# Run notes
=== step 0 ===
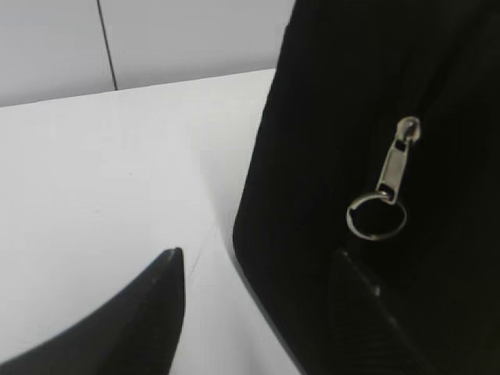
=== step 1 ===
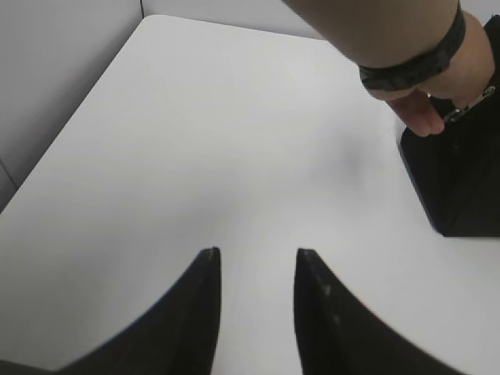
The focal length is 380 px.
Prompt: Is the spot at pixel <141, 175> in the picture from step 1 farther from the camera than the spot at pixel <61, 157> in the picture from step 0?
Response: yep

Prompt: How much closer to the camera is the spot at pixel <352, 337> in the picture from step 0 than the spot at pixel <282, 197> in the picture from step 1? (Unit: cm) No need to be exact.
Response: 34 centimetres

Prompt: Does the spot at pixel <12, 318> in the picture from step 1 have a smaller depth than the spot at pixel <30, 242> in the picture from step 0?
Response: nope

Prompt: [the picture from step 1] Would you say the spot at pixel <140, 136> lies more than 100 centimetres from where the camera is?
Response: nope

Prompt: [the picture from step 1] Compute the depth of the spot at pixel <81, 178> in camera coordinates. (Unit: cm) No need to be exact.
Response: 43 centimetres

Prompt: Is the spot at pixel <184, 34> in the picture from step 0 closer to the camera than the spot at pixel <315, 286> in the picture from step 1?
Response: nope

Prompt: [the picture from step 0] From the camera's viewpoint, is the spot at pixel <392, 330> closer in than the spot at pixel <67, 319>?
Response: yep

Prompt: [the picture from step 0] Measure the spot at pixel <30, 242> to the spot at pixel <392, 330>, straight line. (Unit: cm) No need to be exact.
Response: 22 centimetres

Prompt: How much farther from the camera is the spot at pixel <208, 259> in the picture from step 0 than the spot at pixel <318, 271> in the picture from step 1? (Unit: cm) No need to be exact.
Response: 13 centimetres

